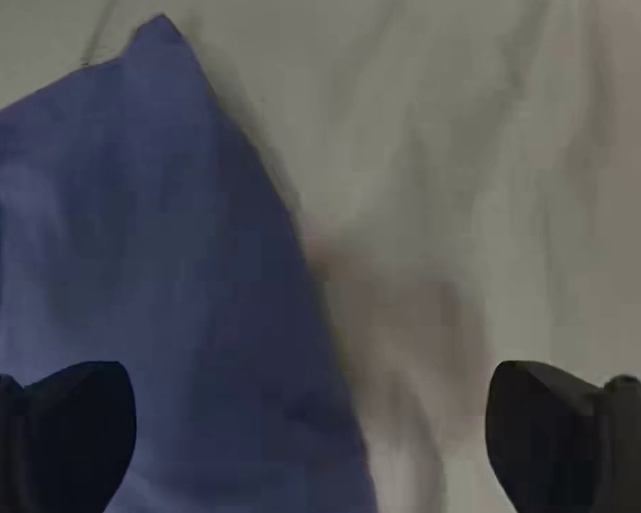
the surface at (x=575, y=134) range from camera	137 mm
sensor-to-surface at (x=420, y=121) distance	145 mm
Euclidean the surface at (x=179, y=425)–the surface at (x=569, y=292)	142 mm
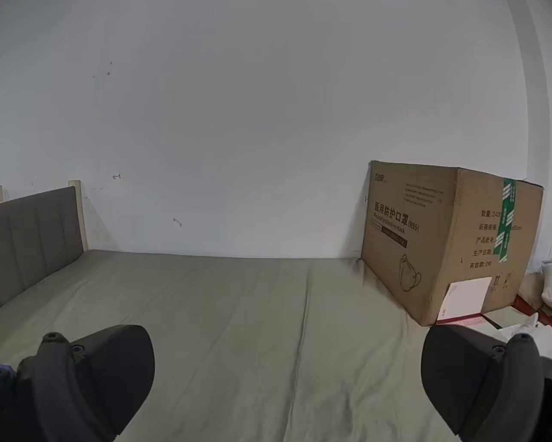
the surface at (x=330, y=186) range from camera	1112 mm
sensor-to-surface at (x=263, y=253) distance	1179 mm
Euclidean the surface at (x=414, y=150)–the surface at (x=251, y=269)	978 mm
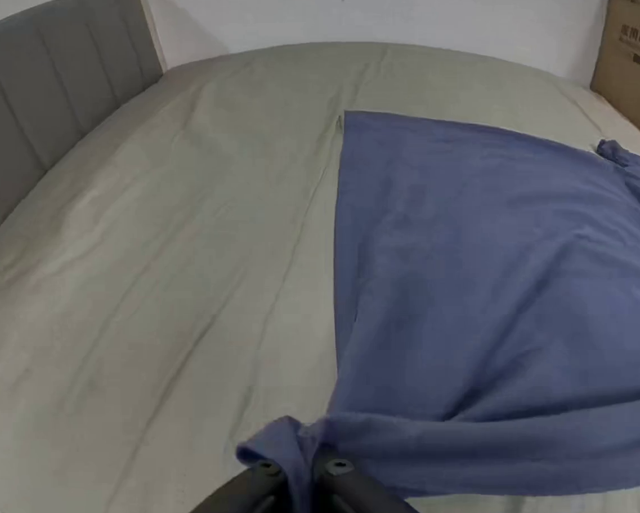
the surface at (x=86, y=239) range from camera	289 mm
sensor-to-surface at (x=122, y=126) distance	531 mm
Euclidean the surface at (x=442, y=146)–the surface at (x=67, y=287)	426 mm
